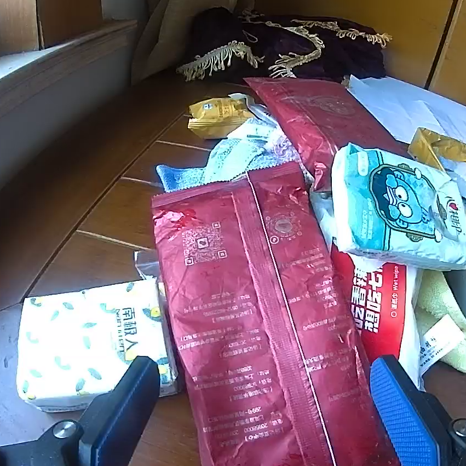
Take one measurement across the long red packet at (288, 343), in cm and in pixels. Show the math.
Physical size ≈ 7.2 cm
Endpoints: (184, 371), (354, 327)
Apparent size = √((354 - 184)² + (371 - 327)²) = 176 px
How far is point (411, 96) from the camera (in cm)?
51.8
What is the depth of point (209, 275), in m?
0.15
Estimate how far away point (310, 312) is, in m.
0.14
